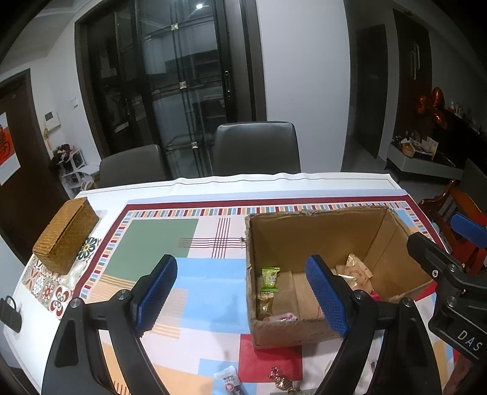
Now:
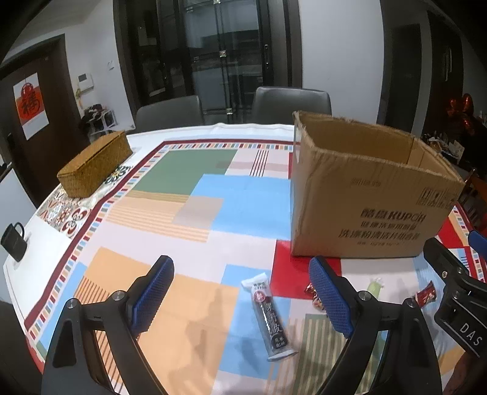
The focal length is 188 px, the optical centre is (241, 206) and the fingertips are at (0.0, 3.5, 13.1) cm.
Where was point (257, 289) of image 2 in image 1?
[227, 381]
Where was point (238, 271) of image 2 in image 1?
[210, 364]
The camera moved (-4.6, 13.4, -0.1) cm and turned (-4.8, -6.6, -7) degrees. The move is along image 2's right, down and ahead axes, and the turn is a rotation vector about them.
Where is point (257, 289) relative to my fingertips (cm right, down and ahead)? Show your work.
Match in image 1: (227, 381)
Lens distortion: too large to triangulate
Depth ≈ 20.0 cm
Right of the camera ≈ 1.9 cm
Down from the camera ≈ 9.5 cm
From the fingertips = (right, down, depth) - fingertips = (1.9, 9.5, 20.0) - (0.0, 3.5, 13.1) = (1.9, 6.0, 6.9) cm
Would the fingertips close on that exact spot? no
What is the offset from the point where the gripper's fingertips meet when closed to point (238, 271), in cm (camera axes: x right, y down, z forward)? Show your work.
Match in image 1: (210, 364)
Lens distortion: too large to triangulate
Depth ≈ 23.6 cm
Right of the camera ≈ -0.3 cm
Down from the camera ≈ 8.5 cm
From the fingertips = (right, down, depth) - fingertips = (-0.3, 8.5, 23.6) - (0.0, 3.5, 13.1) = (-0.3, 5.0, 10.5) cm
Would the fingertips close on that exact spot? no
